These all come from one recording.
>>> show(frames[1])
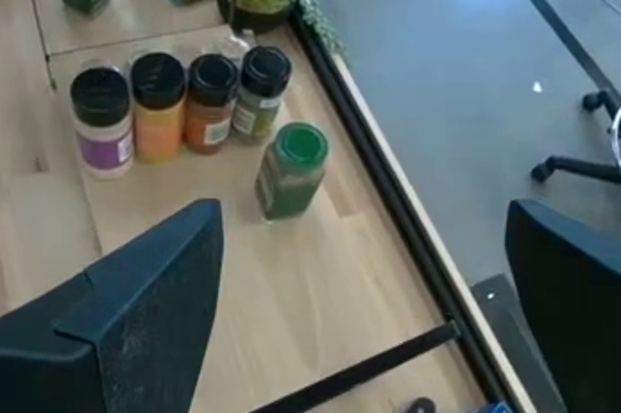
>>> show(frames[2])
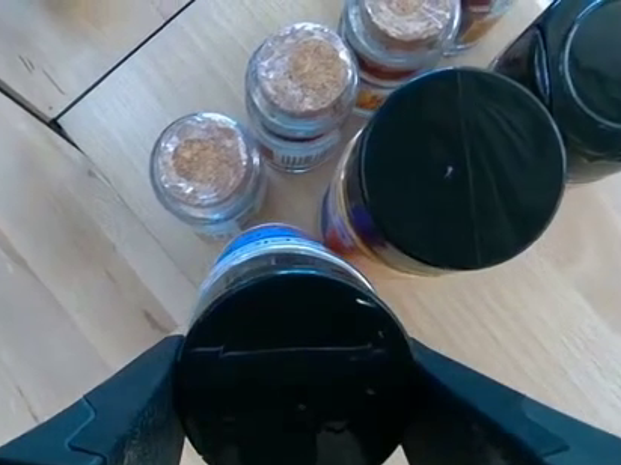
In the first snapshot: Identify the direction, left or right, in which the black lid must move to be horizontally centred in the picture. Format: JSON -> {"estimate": "right"}
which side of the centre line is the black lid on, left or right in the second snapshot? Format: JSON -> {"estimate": "right"}
